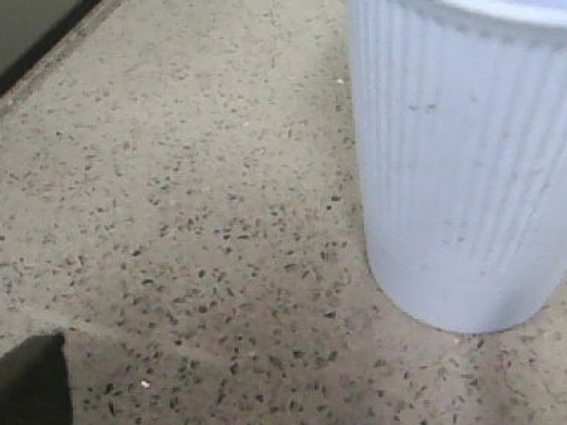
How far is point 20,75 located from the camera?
28.1cm

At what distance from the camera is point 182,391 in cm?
19.0

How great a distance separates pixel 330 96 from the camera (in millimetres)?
277

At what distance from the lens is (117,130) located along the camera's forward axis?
26.2cm

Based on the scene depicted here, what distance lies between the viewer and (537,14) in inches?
4.49

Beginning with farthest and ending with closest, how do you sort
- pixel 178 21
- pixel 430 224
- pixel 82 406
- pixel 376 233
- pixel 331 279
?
pixel 178 21
pixel 331 279
pixel 376 233
pixel 430 224
pixel 82 406

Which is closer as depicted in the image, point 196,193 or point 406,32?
point 406,32

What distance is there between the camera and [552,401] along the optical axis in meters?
0.187

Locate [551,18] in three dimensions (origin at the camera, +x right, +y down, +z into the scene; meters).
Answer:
(0.043, -0.031, 0.114)

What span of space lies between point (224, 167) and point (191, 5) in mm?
108

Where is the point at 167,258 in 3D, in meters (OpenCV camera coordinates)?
(-0.034, 0.014, 0.220)

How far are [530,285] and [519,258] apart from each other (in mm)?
16

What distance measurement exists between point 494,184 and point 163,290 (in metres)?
0.105

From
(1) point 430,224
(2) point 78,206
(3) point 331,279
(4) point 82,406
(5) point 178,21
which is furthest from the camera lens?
(5) point 178,21

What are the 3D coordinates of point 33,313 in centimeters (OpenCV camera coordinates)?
(-6.8, 2.7, 20.7)

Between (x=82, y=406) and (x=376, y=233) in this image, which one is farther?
(x=376, y=233)

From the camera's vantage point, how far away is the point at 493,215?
154mm

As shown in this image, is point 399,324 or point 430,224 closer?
point 430,224

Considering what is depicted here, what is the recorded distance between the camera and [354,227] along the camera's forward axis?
22.9cm

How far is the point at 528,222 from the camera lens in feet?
0.518

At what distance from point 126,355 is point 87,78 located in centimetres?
12.7

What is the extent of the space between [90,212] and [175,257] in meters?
0.034

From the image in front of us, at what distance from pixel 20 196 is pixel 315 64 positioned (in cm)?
12.1
